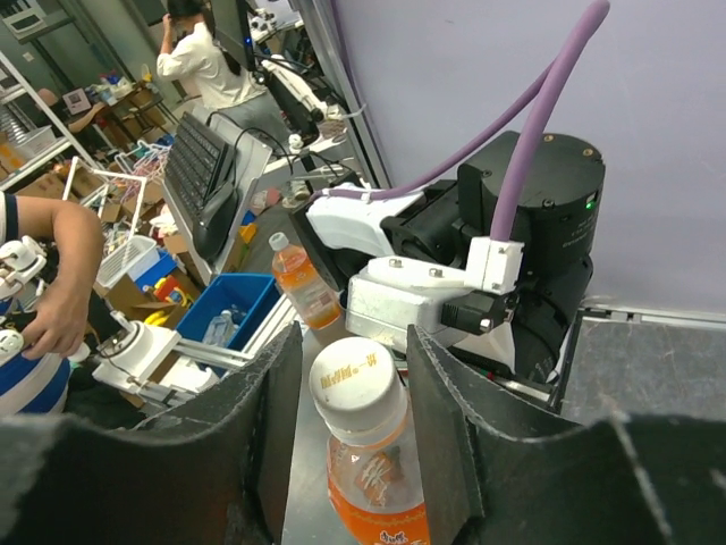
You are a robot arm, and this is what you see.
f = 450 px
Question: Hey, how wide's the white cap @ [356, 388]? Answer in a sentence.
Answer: To fit around the white cap @ [356, 388], the fingers should spread 2.8 centimetres.

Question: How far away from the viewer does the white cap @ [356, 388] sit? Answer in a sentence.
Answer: The range from the camera to the white cap @ [356, 388] is 14.2 centimetres.

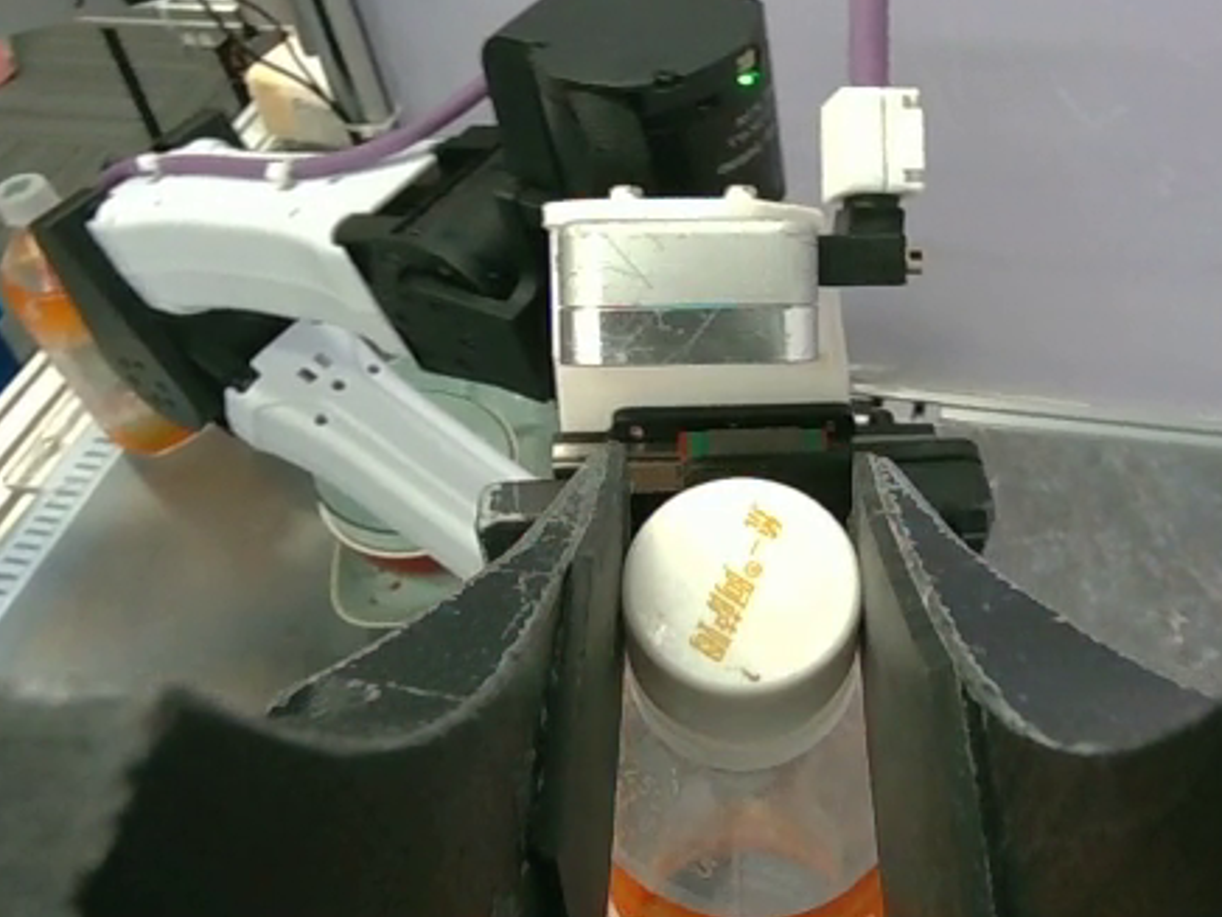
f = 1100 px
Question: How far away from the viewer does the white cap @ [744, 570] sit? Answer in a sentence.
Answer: The range from the camera to the white cap @ [744, 570] is 11.4 centimetres.

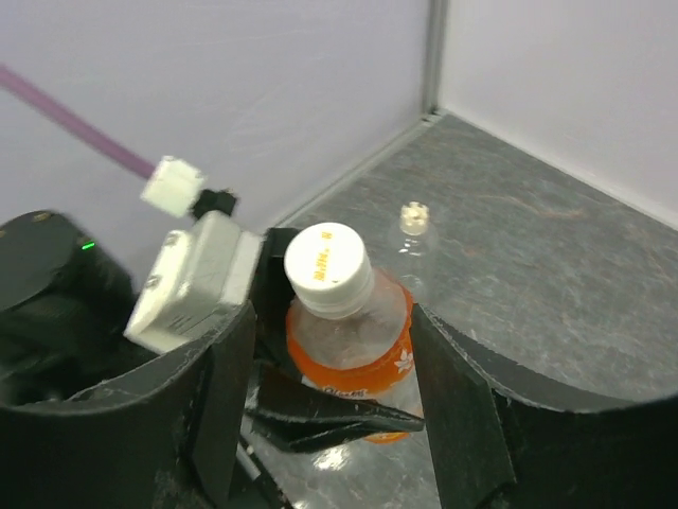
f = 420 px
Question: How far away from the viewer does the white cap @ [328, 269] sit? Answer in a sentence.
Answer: The range from the camera to the white cap @ [328, 269] is 14.5 centimetres.

